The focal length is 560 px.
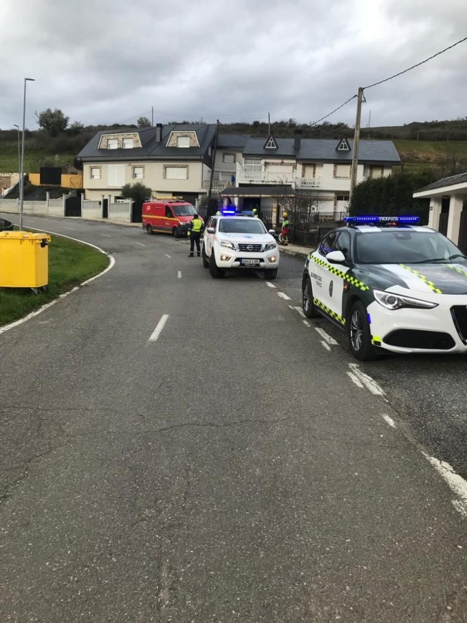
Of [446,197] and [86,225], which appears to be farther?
[86,225]

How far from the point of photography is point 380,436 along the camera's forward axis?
4.54 metres

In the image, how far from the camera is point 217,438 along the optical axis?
447 cm

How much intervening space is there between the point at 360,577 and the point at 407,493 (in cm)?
98

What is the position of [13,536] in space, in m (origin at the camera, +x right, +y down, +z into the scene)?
(-1.22, 1.25, 3.11)

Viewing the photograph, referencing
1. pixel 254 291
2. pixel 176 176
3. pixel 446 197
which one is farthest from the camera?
pixel 176 176

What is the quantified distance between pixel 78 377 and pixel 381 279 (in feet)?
12.1

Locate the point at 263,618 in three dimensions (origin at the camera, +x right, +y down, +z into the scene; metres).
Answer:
(0.13, 1.35, 2.47)

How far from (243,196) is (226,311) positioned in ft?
137

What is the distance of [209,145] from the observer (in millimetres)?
61469

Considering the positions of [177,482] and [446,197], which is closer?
[177,482]

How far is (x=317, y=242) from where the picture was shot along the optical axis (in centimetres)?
2914

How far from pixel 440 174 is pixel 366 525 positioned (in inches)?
1612

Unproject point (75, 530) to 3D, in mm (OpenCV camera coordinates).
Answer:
(-893, 1232, 3160)

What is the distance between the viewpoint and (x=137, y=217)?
5438cm

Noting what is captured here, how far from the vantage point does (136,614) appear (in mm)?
2496

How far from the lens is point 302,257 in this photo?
978 inches

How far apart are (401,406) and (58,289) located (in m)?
10.6

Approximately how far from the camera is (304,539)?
306 centimetres

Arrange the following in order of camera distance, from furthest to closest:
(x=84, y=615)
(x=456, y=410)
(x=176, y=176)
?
(x=176, y=176) > (x=456, y=410) > (x=84, y=615)

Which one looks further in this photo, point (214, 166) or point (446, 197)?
point (214, 166)

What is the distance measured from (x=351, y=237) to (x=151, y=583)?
6.41 meters

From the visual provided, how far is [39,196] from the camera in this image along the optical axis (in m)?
66.4
